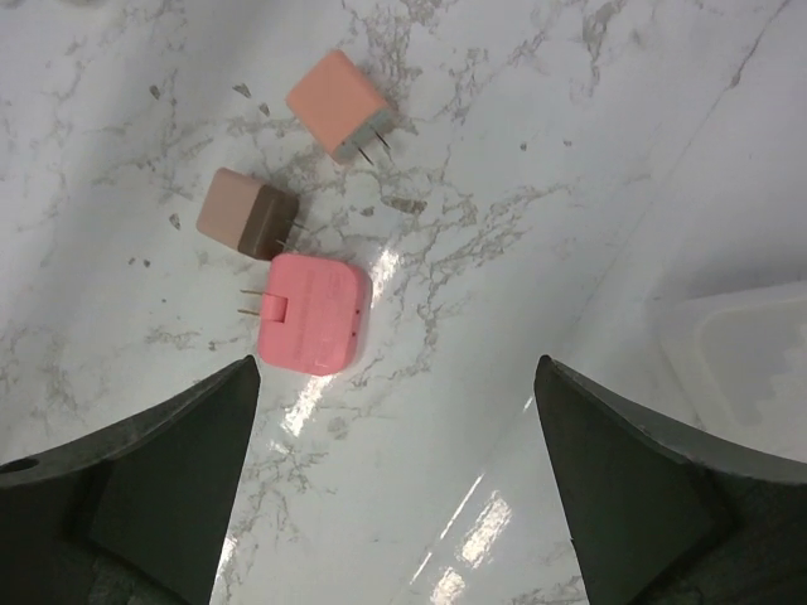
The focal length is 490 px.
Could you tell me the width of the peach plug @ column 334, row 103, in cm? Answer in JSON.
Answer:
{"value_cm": 4.8}
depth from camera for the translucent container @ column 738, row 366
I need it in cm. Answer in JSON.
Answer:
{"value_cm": 20.0}
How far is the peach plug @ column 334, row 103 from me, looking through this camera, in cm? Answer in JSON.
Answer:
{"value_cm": 25.9}
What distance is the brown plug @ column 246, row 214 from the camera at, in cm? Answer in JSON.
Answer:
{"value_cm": 27.1}
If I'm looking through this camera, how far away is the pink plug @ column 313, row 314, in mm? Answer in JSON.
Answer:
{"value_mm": 274}
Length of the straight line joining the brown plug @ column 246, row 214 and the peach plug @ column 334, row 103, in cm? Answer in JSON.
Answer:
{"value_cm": 7.6}
